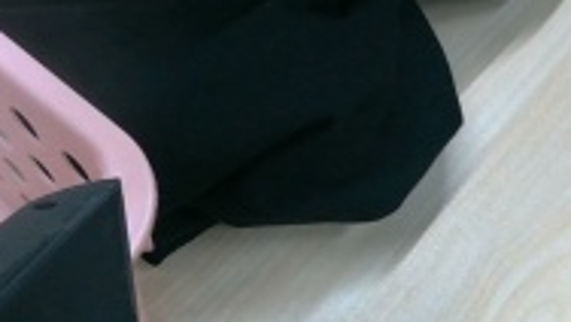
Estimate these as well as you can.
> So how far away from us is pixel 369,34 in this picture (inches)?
Pixel 369,34 sits about 6.7 inches away.
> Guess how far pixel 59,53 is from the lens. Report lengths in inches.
6.4 inches from the camera.
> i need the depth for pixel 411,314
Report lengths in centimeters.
Roughly 18.8 centimeters.
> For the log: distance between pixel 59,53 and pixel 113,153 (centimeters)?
5.6 centimeters
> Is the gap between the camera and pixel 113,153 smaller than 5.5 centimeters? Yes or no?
no
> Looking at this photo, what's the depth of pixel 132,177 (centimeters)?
Looks like 11.4 centimeters.
